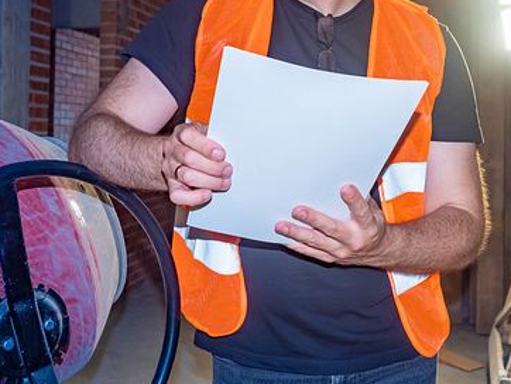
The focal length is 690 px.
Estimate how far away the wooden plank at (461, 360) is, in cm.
474.6
